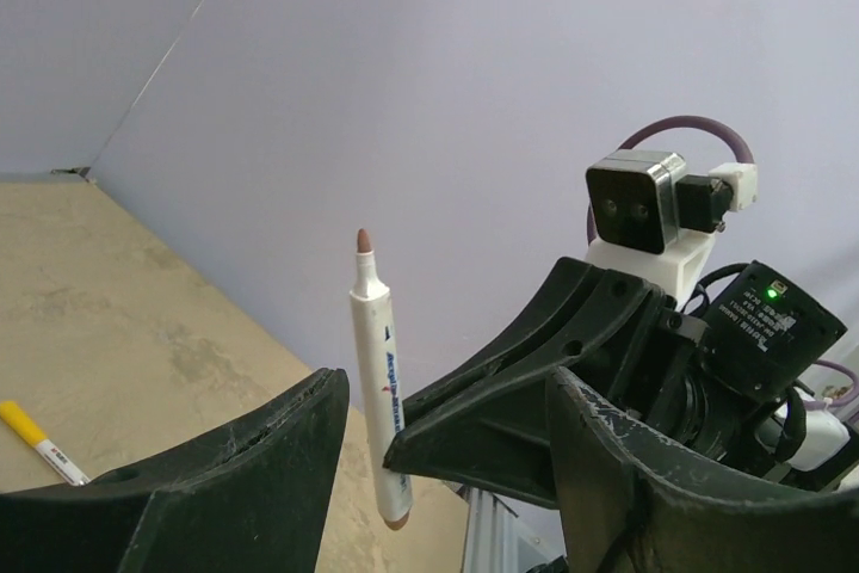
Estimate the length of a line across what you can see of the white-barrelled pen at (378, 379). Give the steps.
True size ≈ 1.2 cm
Edges: (361, 381), (399, 377)
Size in the image = √((399 - 361)² + (381 - 377)²) = 38 px
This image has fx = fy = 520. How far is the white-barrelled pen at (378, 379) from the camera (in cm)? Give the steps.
Distance = focal length × true size / size in the image = 520 × 1.2 / 38 = 16.4 cm
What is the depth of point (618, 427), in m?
0.099
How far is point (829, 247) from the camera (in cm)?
70.8
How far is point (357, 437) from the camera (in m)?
0.693
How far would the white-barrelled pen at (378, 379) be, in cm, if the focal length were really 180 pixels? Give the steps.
Distance = focal length × true size / size in the image = 180 × 1.2 / 38 = 5.7 cm
